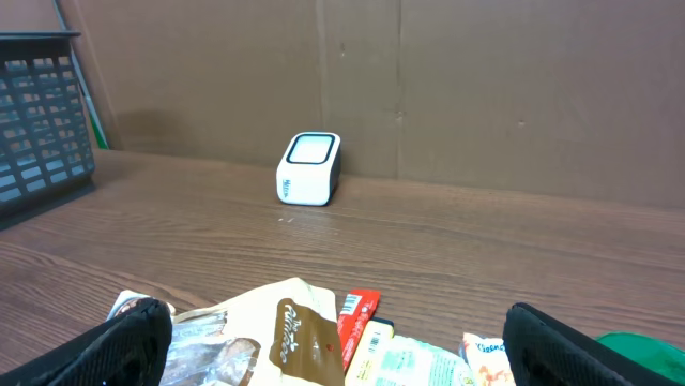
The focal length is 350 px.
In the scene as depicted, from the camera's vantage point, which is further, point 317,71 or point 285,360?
point 317,71

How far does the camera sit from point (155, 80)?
0.80 meters

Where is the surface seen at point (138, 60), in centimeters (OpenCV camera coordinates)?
(-46.2, -30.1, 79.3)

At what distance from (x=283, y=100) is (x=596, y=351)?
2.194ft

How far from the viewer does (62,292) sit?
397 millimetres

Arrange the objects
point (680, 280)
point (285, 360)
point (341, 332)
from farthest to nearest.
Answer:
point (680, 280) → point (341, 332) → point (285, 360)

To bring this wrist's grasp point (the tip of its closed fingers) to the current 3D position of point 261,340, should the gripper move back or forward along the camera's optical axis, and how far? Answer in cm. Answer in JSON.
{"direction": "forward", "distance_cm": 17.3}

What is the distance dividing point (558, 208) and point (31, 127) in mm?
822

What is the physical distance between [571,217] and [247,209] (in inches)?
19.10

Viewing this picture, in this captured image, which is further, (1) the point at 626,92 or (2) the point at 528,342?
(1) the point at 626,92

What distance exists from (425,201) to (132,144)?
795mm

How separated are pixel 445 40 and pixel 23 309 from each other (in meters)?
0.64

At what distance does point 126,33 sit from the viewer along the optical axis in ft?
2.54

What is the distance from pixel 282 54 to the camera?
25.27 inches

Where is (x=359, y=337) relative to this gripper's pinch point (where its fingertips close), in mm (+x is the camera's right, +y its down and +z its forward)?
(18, 93, 209)

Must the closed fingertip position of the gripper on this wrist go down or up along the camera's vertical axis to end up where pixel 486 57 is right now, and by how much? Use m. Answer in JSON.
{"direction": "up", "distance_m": 0.234}

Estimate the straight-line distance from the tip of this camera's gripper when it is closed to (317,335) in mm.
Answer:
213

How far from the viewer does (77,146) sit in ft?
2.02

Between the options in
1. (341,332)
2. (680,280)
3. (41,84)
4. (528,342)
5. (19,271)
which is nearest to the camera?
(528,342)

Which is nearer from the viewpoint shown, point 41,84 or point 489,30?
point 489,30

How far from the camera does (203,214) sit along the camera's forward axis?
55.7 cm

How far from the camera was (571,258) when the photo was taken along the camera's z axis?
0.41 metres

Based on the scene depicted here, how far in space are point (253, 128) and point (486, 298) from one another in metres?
0.56

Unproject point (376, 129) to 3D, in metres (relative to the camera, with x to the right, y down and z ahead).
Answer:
(0.067, -0.112, 0.627)

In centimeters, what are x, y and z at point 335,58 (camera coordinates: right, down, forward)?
(-0.6, -23.1, 60.3)

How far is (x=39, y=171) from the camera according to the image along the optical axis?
22.13 inches

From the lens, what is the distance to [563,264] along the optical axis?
0.40 m
